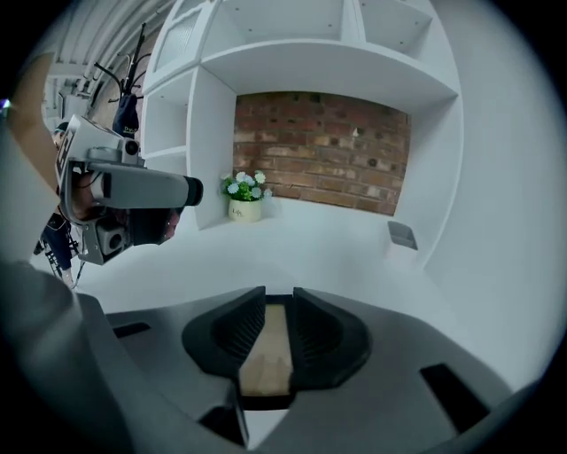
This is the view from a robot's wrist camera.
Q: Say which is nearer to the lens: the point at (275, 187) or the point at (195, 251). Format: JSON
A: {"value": "point at (195, 251)"}
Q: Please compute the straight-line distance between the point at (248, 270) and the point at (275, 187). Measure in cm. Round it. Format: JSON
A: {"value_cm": 42}
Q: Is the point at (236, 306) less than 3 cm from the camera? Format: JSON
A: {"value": false}
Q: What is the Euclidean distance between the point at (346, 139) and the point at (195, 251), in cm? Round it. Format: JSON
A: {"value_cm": 65}
